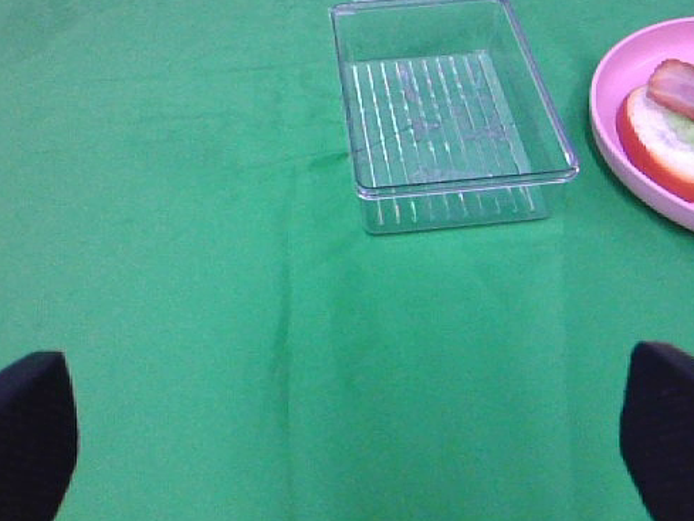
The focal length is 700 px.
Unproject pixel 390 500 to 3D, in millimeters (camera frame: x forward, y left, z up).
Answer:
(355, -22, -117)

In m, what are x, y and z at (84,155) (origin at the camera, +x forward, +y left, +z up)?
(0.494, 0.186, 0.074)

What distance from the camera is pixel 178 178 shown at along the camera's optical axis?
0.48 meters

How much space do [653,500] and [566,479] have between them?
26.0 centimetres

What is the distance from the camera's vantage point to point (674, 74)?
473 millimetres

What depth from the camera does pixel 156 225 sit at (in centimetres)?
45.6

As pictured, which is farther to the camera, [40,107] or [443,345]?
[40,107]

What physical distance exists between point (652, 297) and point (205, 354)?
0.26 metres

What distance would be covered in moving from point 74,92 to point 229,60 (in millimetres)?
120

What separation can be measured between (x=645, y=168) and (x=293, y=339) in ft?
0.84

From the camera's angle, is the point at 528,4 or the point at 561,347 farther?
the point at 528,4

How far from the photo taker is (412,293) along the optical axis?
1.385ft

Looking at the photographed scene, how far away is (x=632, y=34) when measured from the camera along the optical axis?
1.653 ft

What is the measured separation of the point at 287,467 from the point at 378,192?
0.16m

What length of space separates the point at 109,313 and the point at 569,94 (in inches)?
14.10

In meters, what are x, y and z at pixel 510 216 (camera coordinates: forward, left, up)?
(0.446, -0.104, 0.028)

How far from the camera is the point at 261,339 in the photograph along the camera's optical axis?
1.334 feet

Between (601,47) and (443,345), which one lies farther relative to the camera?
(601,47)

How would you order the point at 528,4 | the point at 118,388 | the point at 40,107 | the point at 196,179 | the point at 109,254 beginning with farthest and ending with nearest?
the point at 528,4 → the point at 40,107 → the point at 196,179 → the point at 109,254 → the point at 118,388

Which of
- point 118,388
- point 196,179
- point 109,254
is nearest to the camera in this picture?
point 118,388

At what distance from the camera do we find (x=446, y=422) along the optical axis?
0.38 metres

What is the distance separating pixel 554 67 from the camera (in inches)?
21.16

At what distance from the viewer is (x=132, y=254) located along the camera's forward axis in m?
0.44
